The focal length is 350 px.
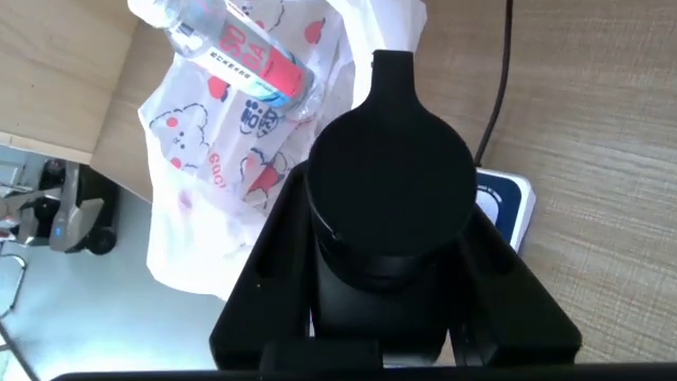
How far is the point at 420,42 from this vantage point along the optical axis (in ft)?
1.028

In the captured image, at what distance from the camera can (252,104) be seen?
41.2 cm

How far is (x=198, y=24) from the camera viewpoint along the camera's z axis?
257 millimetres

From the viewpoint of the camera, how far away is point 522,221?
0.212 meters

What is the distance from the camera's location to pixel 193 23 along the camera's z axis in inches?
10.06

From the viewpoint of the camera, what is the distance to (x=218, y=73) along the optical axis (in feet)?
0.966
